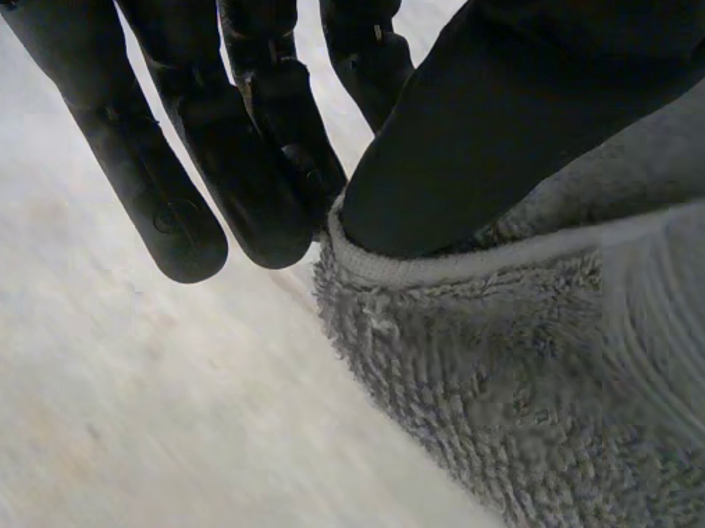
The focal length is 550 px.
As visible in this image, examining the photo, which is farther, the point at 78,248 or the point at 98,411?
the point at 78,248

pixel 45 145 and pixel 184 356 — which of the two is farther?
pixel 45 145

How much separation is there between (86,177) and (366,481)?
591 millimetres

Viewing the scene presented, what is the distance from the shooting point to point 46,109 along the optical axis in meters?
0.884

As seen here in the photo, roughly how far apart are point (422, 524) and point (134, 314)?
1.355 feet

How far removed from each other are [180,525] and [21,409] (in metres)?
0.248

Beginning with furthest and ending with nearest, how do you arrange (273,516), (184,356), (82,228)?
1. (82,228)
2. (184,356)
3. (273,516)

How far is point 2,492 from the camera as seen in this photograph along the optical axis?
56.5 centimetres

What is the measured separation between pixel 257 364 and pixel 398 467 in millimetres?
192

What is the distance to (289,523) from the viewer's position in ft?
1.720

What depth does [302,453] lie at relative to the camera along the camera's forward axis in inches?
22.10

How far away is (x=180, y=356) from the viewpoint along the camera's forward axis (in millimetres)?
630

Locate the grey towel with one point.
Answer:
[556, 410]

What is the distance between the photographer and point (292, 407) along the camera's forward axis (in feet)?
1.934

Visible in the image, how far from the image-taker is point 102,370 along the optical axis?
62.9cm

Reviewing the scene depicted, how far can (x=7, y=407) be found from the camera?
618 mm

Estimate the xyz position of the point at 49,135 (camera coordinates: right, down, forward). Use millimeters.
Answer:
(-482, -205, 853)

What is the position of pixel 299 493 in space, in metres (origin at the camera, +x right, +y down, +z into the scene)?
(-0.053, 0.230, 0.538)
